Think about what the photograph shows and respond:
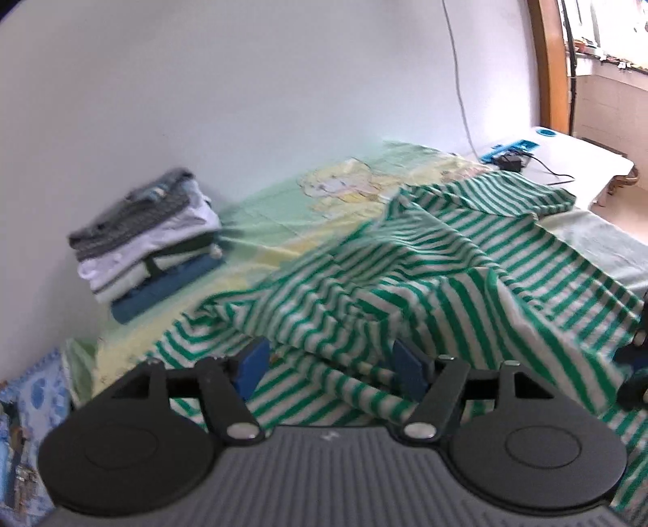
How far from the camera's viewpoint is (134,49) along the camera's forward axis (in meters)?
0.357

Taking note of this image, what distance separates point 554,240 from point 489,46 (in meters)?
0.887

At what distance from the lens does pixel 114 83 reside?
0.371 metres

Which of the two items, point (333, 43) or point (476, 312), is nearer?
point (476, 312)

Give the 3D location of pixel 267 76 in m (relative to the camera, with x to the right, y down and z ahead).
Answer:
(-0.140, -0.404, 0.524)

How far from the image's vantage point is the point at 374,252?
349 mm

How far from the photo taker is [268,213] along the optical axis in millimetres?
567

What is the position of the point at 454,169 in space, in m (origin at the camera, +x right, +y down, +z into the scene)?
(0.225, -0.191, 0.520)

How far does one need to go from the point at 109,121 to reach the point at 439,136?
0.859 metres

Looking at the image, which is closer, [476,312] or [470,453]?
[470,453]

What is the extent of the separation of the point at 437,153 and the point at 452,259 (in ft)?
1.297

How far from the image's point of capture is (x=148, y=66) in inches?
15.43

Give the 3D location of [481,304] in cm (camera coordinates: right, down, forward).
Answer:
(11.5, 2.7, 21.8)

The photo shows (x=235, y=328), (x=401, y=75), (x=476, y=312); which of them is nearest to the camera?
(x=476, y=312)

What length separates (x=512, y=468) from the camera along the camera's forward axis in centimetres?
4.3

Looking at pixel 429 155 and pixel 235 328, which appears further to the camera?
pixel 429 155

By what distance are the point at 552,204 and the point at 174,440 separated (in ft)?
1.669

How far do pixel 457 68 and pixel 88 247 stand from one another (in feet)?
3.353

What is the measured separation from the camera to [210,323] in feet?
1.148

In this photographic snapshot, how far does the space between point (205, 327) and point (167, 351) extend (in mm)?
60

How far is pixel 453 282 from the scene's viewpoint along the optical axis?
0.237 m

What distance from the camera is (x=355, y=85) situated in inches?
24.54

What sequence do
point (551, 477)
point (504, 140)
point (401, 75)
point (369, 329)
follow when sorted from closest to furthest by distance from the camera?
point (551, 477), point (369, 329), point (401, 75), point (504, 140)
